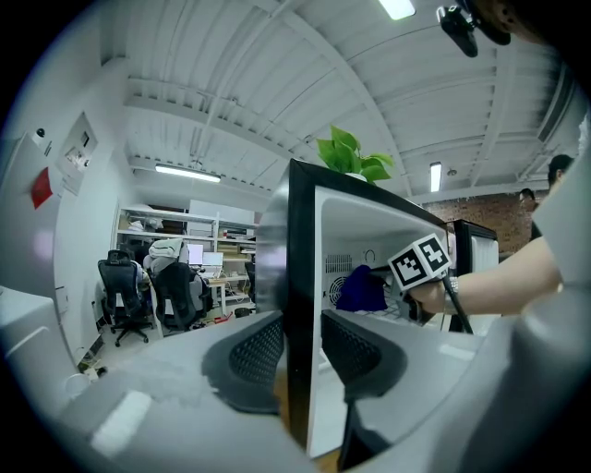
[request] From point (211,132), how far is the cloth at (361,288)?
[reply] Approximately 105.0in.
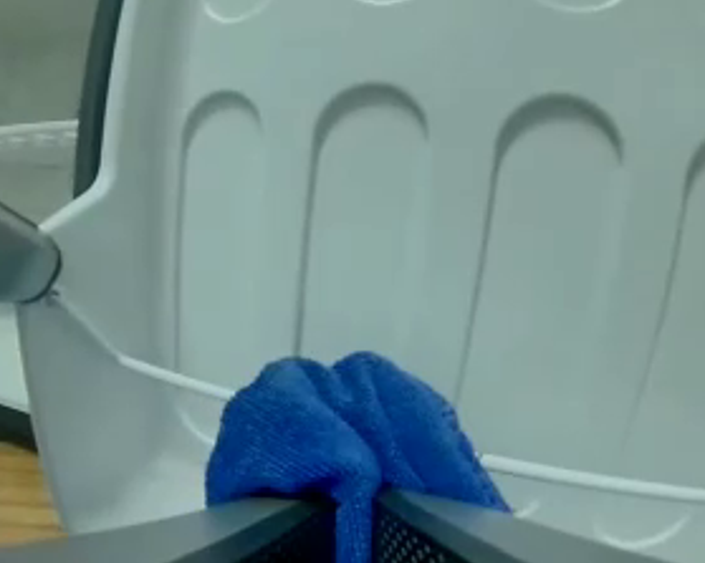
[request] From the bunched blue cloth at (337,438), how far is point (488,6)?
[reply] Approximately 5.5in.
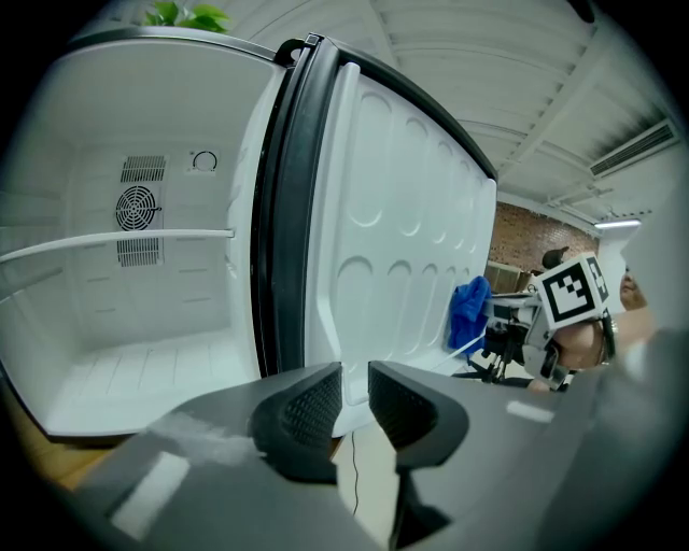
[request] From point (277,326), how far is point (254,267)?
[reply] Approximately 2.5in.
